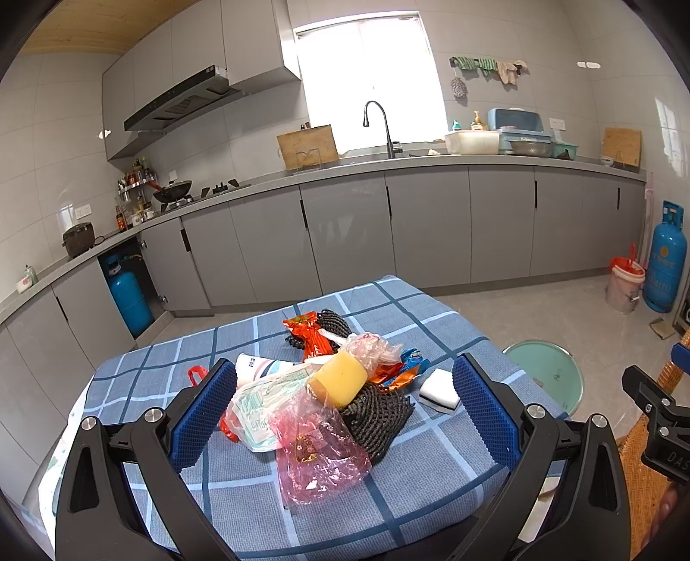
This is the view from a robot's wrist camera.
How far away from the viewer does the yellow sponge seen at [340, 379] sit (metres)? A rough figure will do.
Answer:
I'd say 0.30 m.
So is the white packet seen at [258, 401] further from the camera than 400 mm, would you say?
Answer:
No.
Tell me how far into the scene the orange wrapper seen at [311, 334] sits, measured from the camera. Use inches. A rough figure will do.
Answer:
It's 19 in away.
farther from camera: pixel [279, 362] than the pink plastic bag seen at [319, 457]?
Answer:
Yes.
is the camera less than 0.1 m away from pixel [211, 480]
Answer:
No.
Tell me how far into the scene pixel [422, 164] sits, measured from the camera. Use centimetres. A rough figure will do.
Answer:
Maybe 114 cm.
